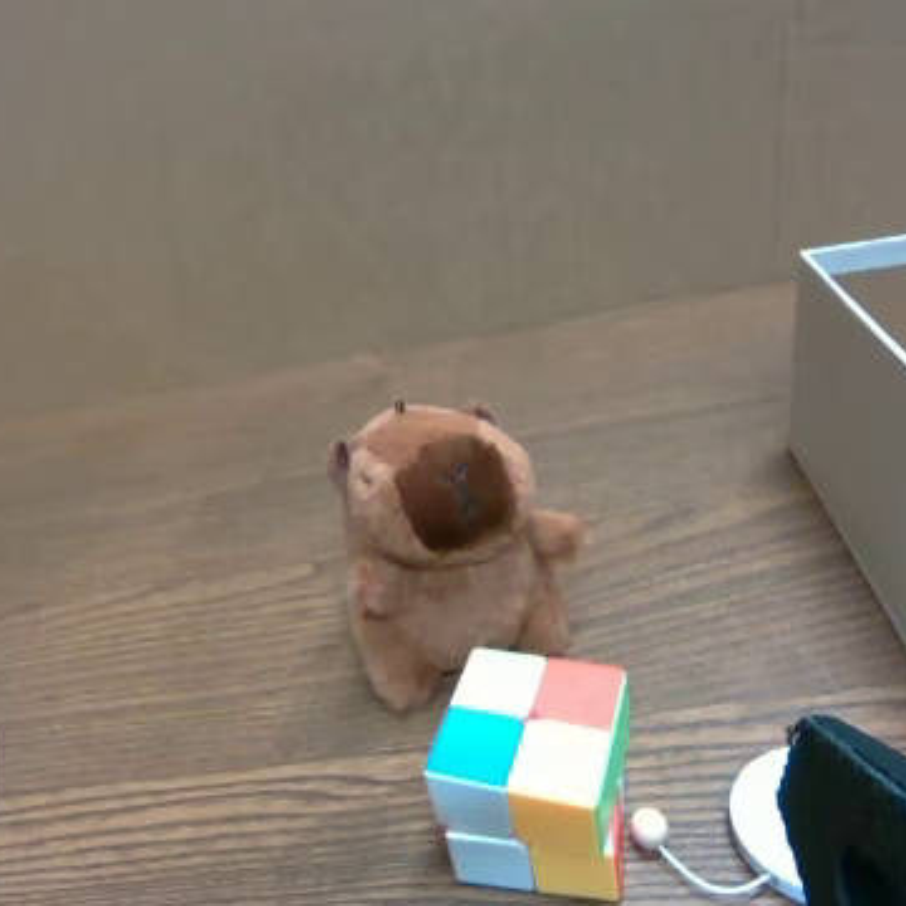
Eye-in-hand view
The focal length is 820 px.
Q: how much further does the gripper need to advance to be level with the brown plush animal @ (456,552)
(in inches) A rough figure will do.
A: Approx. 6 in.
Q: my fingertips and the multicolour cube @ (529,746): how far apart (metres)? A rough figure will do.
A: Approx. 0.15 m.
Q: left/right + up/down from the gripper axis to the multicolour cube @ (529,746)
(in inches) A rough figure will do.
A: Right: 2 in and down: 4 in.
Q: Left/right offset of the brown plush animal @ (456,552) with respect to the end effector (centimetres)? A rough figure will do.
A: Right: 2 cm.
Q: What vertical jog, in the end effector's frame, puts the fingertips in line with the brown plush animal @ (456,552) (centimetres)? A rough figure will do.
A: Down: 8 cm.
